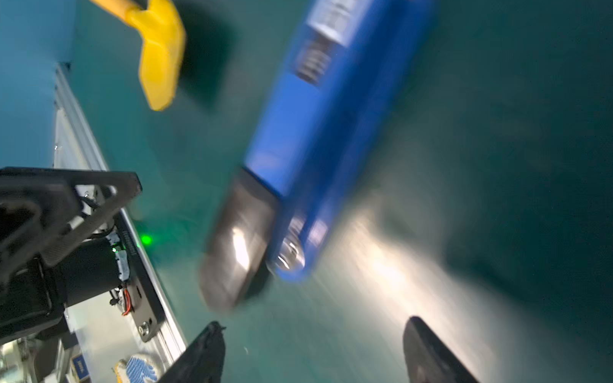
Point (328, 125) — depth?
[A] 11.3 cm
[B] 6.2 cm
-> A
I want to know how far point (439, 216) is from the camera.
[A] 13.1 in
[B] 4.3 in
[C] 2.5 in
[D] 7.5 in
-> B
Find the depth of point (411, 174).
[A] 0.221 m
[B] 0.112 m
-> B
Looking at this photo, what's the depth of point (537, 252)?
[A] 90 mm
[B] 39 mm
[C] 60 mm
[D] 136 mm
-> A
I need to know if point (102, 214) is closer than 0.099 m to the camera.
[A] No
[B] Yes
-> A
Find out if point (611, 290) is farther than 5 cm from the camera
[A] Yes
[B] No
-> A
